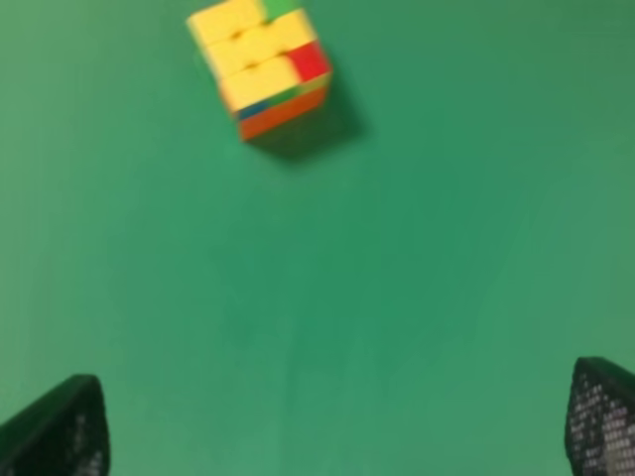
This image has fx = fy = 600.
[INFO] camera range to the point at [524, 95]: 395 mm
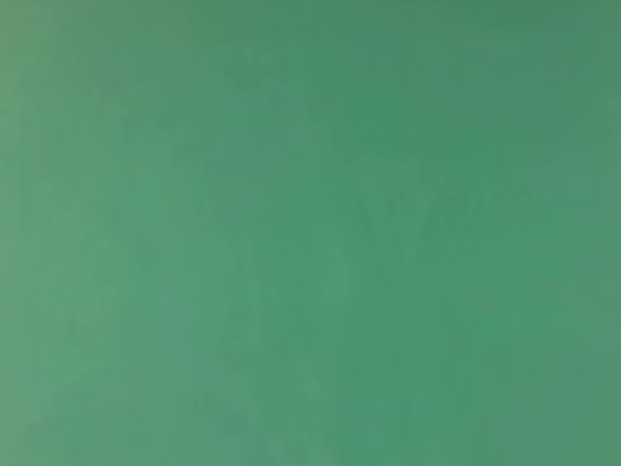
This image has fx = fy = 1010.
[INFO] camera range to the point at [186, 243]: 458 mm
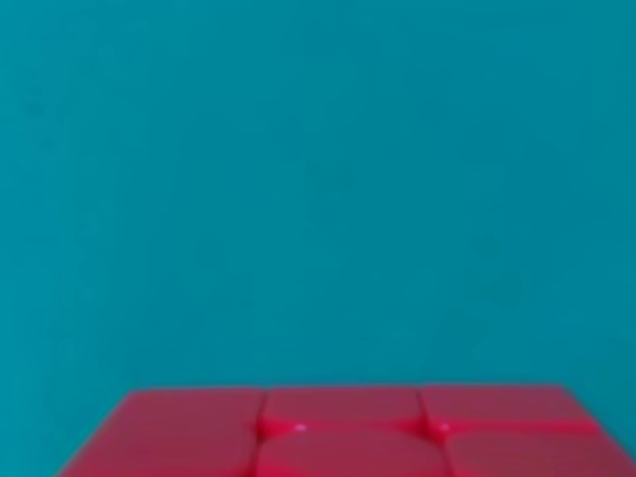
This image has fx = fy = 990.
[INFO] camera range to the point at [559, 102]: 124 mm
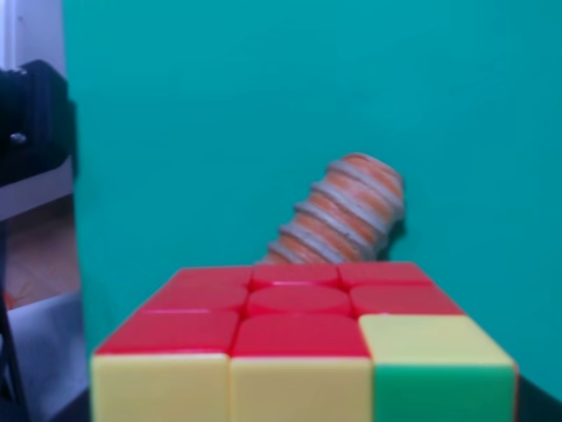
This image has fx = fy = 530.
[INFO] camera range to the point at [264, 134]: 421 mm
